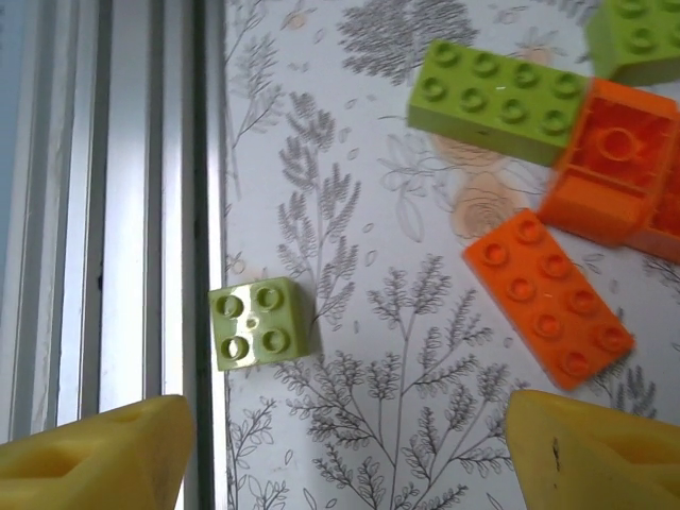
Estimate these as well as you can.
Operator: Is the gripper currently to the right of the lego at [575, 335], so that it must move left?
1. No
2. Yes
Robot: 1
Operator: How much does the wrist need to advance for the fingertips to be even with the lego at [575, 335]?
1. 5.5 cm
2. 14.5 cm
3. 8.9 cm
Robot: 1
